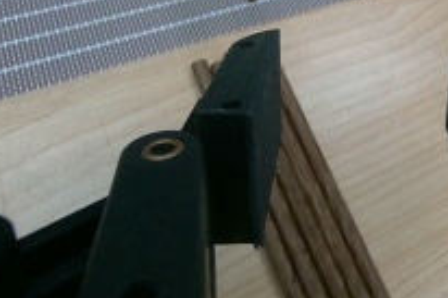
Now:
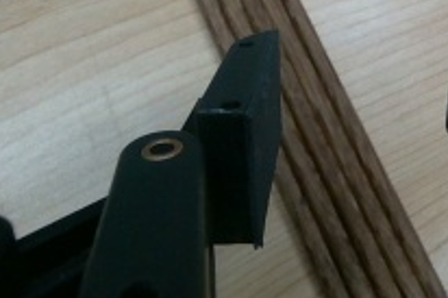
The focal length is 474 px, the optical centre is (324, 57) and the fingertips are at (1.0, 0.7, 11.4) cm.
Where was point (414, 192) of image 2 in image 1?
[392, 268]
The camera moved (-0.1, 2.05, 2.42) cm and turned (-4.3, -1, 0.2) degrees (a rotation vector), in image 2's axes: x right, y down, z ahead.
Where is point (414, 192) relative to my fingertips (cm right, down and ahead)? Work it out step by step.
Match in image 1: (392, 268)
Lens distortion: small
Without the rotation = (392, 268) rotated by (4.3, 1, -0.2) degrees = (399, 227)
Shift in y = 227 − 192 = 35 px
Pixels from centre = 227 − 57 = 170 px
Depth = (focal length × move down − pixels from centre × move ahead) ÷ shift = (474 × 2.05 − 170 × 2.42) ÷ 35 = (971.7 − 411.4) ÷ 35 = 560.3 ÷ 35 = 16.0 cm
Right of the camera = (x − centre x) × depth ÷ focal length = (414 − 324) × 16.0 ÷ 474 = 3.0 cm
Down from the camera = (y − centre y) × depth ÷ focal length = (192 − 57) × 16.0 ÷ 474 = 4.6 cm
Offset = (right, down, depth) − fingertips = (3.0, 4.6, 16.0) − (1.0, 0.7, 11.4) = (2.0, 3.9, 4.6) cm
Between the fingers? no
